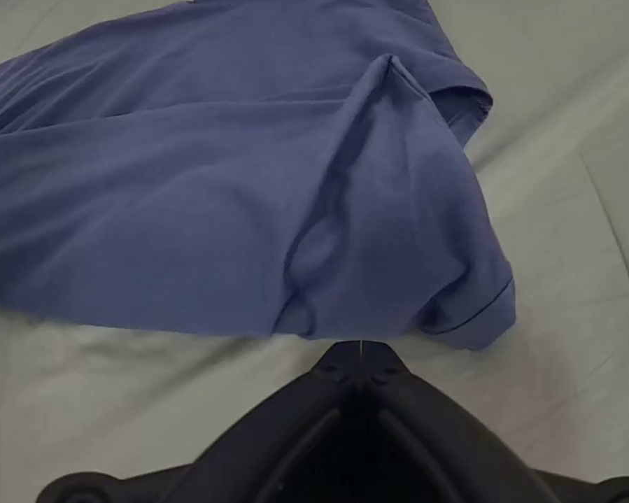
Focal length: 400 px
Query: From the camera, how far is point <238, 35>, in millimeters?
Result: around 287 mm
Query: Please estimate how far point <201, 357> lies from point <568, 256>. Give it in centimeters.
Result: around 17 cm
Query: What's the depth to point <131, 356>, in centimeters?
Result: around 18 cm
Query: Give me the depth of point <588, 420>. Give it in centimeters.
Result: around 12 cm
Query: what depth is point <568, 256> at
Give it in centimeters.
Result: around 16 cm
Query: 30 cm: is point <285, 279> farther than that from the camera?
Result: no
